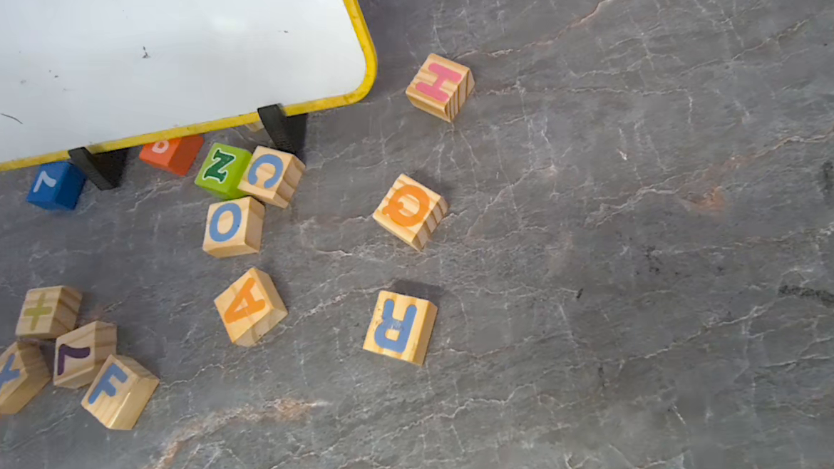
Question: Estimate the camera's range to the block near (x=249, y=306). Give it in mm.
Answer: Somewhere near 269 mm.

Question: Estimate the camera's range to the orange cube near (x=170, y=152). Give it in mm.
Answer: Somewhere near 322 mm.

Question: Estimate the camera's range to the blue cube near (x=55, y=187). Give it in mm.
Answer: Somewhere near 337 mm.

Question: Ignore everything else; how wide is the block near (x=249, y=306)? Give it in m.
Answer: That'd be about 0.035 m.

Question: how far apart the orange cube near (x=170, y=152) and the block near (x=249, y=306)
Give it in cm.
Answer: Close to 13.2 cm.

